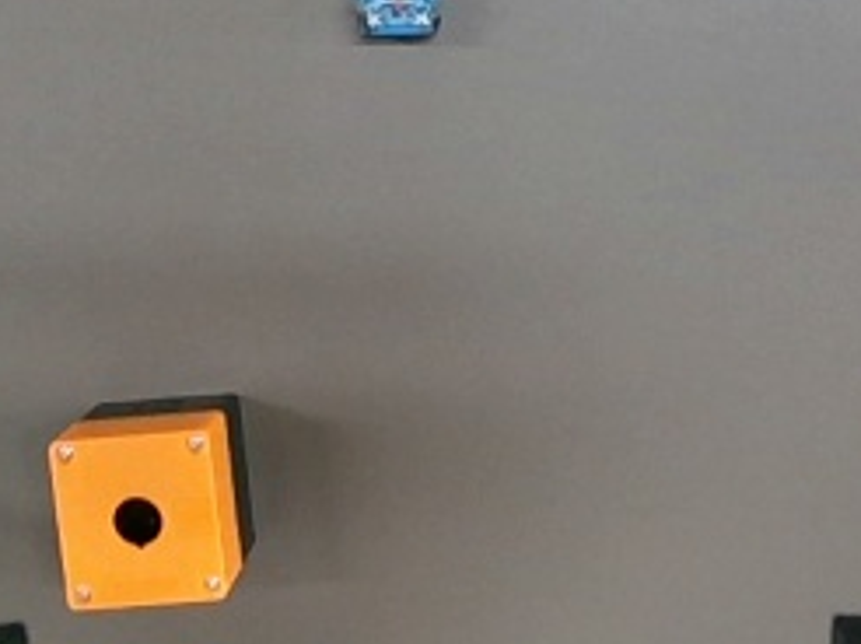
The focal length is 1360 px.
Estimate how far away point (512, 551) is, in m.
0.660
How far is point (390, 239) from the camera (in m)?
0.648
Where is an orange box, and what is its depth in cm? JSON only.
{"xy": [152, 477], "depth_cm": 59.8}
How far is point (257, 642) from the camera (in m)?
0.667
